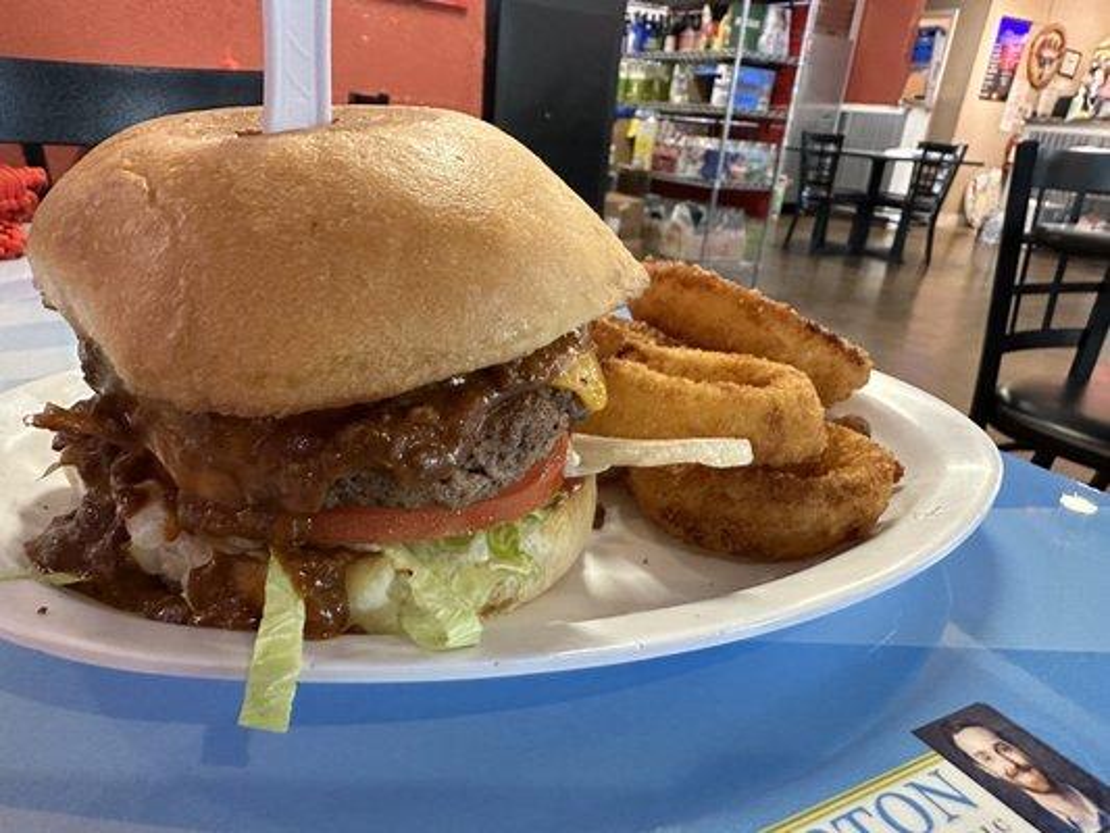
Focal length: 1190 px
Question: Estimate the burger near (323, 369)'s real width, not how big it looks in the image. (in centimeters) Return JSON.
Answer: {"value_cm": 11.4}

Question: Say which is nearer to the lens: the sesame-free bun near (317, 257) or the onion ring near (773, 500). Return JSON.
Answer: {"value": "sesame-free bun"}

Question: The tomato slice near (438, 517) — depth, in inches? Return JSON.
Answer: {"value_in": 9.7}

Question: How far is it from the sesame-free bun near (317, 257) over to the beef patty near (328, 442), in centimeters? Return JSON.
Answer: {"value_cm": 3.6}

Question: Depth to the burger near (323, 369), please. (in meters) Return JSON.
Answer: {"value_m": 0.224}

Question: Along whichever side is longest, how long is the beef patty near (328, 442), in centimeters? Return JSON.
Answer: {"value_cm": 10.4}

